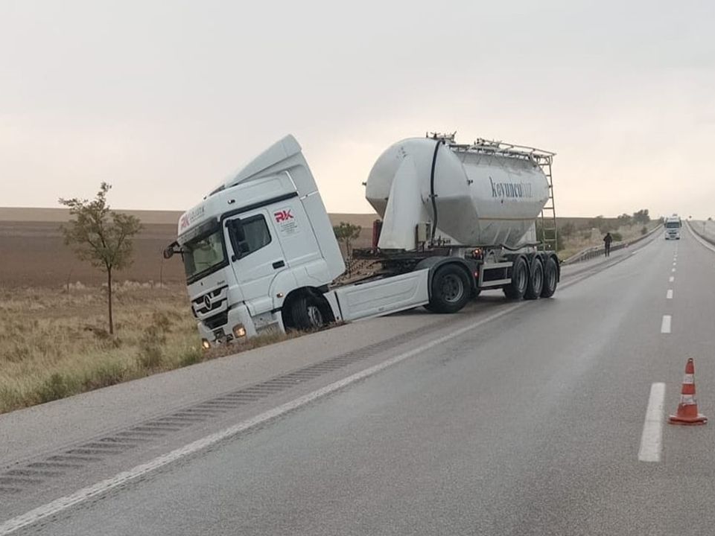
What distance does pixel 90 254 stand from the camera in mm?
27248

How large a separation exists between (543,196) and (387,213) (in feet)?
20.5

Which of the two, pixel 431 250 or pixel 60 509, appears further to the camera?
pixel 431 250

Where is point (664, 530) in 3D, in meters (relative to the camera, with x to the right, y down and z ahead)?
(1.71, 1.47, 4.55)

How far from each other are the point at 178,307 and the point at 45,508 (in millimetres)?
28741

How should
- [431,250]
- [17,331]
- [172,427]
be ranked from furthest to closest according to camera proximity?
[17,331]
[431,250]
[172,427]

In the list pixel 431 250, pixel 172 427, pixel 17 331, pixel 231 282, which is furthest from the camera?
pixel 17 331

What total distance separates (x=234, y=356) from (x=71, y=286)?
35.4m

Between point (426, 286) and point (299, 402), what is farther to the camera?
point (426, 286)

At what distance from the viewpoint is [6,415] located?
8.88m

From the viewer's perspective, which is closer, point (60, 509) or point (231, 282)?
point (60, 509)

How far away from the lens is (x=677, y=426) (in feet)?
23.2

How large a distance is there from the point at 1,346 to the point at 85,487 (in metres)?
17.2

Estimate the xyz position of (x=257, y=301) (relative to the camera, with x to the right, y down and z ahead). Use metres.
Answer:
(-1.81, 0.62, 15.21)

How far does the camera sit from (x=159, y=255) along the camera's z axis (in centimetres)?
7632

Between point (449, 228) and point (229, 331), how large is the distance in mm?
6067

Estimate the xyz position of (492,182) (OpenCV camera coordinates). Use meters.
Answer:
(3.21, -2.04, 19.55)

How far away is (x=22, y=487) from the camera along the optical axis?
5938 millimetres

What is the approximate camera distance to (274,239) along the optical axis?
15.6m

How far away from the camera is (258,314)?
1516 centimetres

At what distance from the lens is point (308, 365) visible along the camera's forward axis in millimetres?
11305

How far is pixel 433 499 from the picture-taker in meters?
5.20

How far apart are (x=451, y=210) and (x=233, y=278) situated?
568 cm
